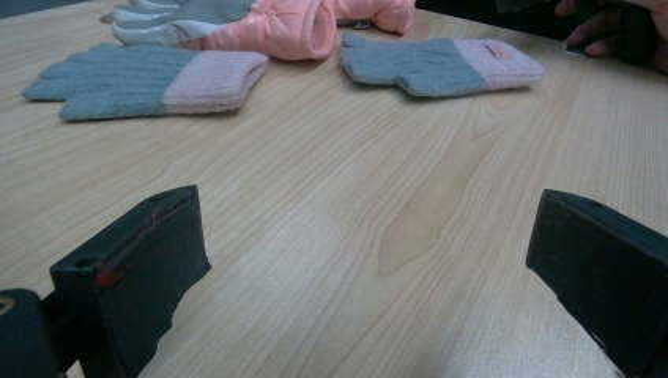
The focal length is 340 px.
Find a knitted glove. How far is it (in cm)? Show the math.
Position in the image: (114, 82)
Edges: (30, 86), (264, 72)
Span in the image = sqrt((264 - 30)^2 + (86 - 72)^2) = 234 px
True span: about 16.2 cm
Depth = focal length * true span / span in the image = 340 * 16.2 / 234 = 23.5 cm
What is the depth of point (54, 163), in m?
0.190
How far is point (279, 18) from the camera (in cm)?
26.8
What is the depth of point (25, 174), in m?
0.182
